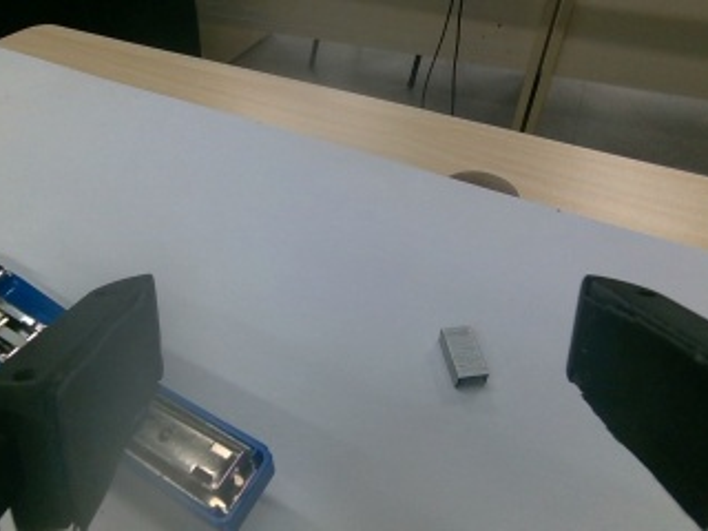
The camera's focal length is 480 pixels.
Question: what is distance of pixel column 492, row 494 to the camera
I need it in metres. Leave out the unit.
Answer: 0.167

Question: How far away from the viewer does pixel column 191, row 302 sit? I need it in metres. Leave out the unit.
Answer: 0.223

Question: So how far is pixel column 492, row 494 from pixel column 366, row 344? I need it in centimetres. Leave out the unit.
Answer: 7.3

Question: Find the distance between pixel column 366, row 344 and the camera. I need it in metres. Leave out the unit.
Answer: 0.208

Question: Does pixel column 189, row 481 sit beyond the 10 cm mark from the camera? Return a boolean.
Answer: True

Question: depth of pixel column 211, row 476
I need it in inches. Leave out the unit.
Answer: 5.2

